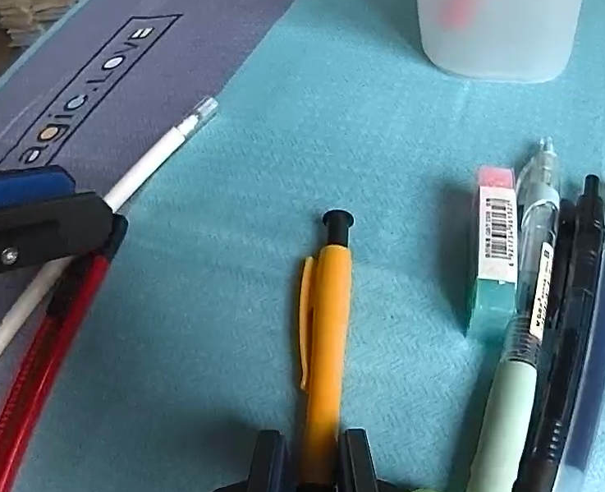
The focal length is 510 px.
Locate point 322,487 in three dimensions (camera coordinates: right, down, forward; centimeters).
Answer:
(0.5, 5.9, 11.4)

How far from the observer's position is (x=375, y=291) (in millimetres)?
147

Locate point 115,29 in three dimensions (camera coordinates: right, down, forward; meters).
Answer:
(-0.113, -0.135, 0.275)

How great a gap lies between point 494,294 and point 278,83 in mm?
135

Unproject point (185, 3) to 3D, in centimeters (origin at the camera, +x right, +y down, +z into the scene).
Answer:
(-7.0, -14.7, 27.4)

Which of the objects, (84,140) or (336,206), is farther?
(84,140)

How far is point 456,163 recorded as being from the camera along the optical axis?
169mm

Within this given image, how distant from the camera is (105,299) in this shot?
0.538 feet

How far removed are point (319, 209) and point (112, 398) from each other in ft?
0.29

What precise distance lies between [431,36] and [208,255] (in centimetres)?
12.5

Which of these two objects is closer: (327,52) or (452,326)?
(452,326)

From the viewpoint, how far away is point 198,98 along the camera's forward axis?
0.706 feet

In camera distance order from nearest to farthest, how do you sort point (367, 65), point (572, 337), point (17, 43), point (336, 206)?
point (572, 337) → point (336, 206) → point (367, 65) → point (17, 43)

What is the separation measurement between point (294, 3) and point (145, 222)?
5.84 inches

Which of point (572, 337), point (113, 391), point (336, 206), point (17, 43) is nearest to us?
point (572, 337)

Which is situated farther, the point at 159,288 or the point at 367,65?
the point at 367,65

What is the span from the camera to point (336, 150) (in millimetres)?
182

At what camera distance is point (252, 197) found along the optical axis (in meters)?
0.17

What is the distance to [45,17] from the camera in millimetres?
1271

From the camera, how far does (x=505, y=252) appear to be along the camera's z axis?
125 mm

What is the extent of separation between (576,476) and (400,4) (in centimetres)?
22.2

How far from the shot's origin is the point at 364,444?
103mm

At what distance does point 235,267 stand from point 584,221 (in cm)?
11.1
